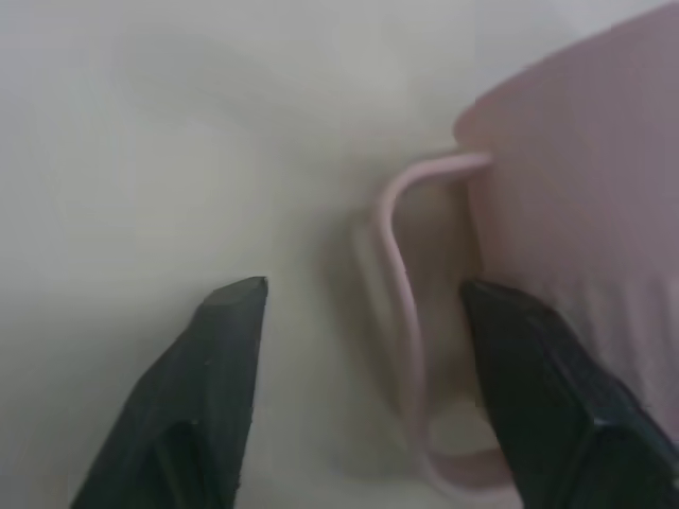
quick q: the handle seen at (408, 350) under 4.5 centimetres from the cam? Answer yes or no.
No
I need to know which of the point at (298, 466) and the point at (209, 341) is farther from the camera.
point at (298, 466)
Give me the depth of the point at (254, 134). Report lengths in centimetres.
10.5
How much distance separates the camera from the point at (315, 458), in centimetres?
9.2
